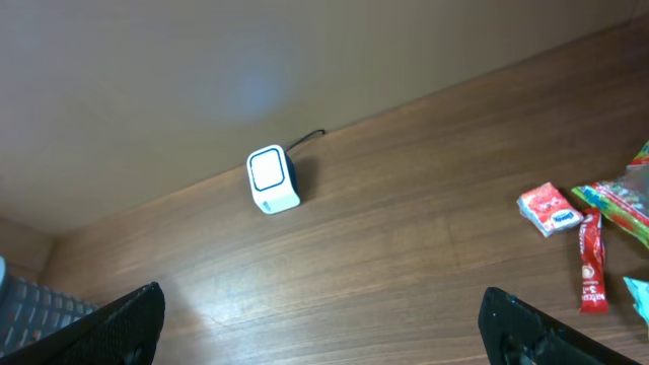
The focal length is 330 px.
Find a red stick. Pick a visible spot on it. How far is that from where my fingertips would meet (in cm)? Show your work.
Where the fingertips would meet: at (320, 302), depth ~ 9.5 cm
Red stick: at (591, 266), depth ~ 45.3 cm
Ahead = object depth - fingertip depth = 45.3 - 9.5 = 35.8 cm
Right of the fingertips ~ 37.6 cm
Down from the fingertips ~ 8.3 cm
Total distance = sqrt(ahead**2 + right**2 + down**2) = sqrt(35.8**2 + 37.6**2 + 8.3**2) = 52.6 cm
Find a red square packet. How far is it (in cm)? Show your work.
Position in the image: (549, 209)
Opposite edges: (534, 225), (563, 197)
Size in the image = sqrt((563 - 534)**2 + (225 - 197)**2) = 40 px
True size ~ 6.3 cm
Depth = focal length * true size / size in the image = 330 * 6.3 / 40 = 52.0 cm
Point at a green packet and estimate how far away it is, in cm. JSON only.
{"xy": [619, 203], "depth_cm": 46.0}
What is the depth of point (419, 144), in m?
0.680
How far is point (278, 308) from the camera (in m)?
0.614
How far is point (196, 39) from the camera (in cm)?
56.1
